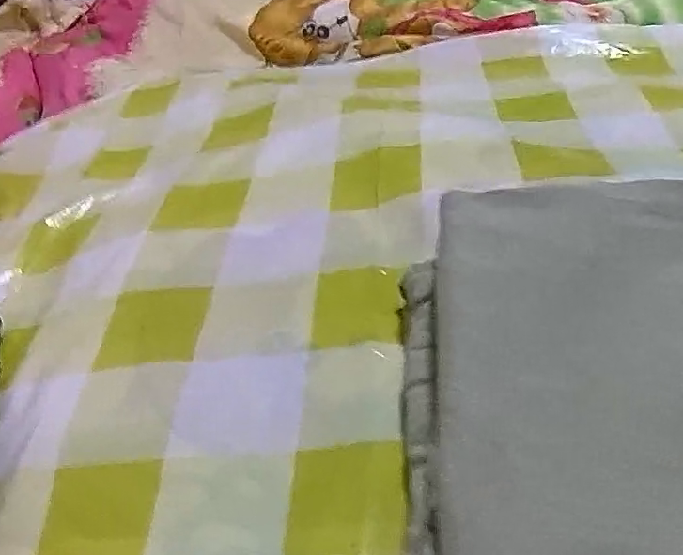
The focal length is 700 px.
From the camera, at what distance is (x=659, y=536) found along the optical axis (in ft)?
0.513

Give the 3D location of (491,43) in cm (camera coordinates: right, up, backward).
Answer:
(13.1, 22.4, -62.7)

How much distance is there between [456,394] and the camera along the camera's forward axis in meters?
0.211

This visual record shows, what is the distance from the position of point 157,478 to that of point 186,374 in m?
0.058

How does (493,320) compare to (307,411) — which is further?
(307,411)

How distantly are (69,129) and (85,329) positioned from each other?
0.338 metres

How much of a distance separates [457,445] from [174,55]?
0.794m

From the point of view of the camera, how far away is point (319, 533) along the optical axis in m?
0.230

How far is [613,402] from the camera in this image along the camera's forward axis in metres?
0.203

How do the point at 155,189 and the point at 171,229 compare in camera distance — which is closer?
the point at 171,229

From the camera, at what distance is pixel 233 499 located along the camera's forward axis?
0.825 ft

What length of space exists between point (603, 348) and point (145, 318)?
0.749ft

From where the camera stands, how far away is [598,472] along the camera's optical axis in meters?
0.181

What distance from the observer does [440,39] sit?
668 millimetres

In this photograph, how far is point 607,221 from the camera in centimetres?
28.1

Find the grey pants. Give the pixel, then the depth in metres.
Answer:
[667, 399], 0.201 metres

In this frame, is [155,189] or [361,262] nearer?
[361,262]

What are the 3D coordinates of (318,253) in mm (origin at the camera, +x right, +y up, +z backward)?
(-12, 13, -369)

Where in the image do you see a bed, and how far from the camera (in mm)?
(282, 286), 352 mm
